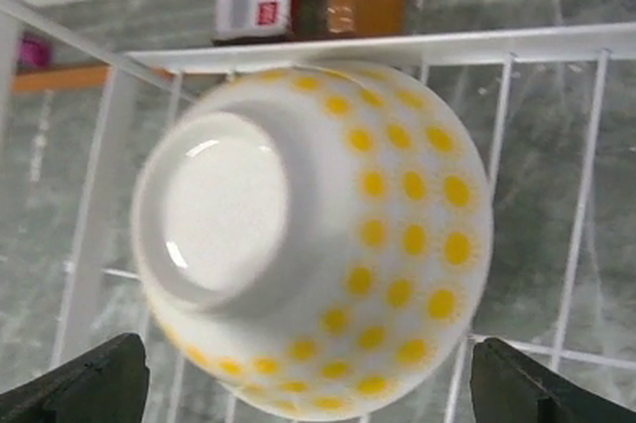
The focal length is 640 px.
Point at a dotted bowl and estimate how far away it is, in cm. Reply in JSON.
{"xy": [336, 238], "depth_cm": 15.9}
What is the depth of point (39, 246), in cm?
35.5
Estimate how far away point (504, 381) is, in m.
0.117
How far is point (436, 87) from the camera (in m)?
0.248
